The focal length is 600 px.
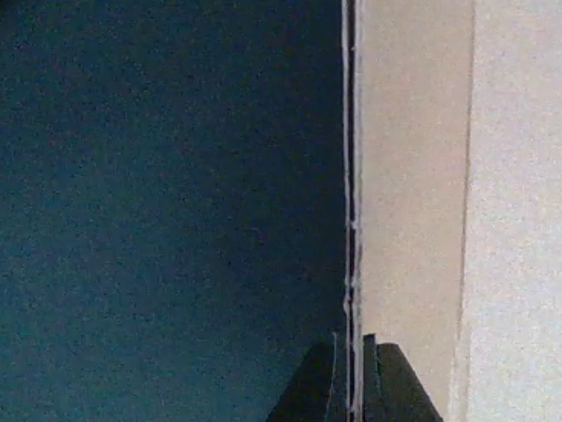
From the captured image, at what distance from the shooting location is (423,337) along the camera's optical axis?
18.2 centimetres

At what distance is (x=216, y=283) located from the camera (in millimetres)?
201

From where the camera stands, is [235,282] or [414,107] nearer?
[414,107]

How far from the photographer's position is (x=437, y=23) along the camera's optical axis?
16.3 cm

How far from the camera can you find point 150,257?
0.655 ft

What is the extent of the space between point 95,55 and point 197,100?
34 millimetres

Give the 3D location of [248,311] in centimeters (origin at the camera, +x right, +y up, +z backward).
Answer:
(-1.0, -3.2, -20.3)

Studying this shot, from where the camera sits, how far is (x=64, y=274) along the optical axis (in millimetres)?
200

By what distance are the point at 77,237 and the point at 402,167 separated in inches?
4.14

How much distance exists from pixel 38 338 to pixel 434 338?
12.5 cm

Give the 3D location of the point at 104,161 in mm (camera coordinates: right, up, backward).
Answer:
(-55, 16, -195)

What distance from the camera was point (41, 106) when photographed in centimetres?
19.2

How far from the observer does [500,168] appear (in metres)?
0.187

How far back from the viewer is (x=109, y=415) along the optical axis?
20.8 centimetres

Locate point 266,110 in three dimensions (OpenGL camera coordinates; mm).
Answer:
(-4, 32, -192)

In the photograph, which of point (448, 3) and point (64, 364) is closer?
point (448, 3)

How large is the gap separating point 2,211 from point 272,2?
106 mm

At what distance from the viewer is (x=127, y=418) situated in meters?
0.208

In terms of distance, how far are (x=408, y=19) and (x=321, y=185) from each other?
0.208 ft

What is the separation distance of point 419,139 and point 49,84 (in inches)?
4.49

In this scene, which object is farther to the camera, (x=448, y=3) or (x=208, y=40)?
(x=208, y=40)
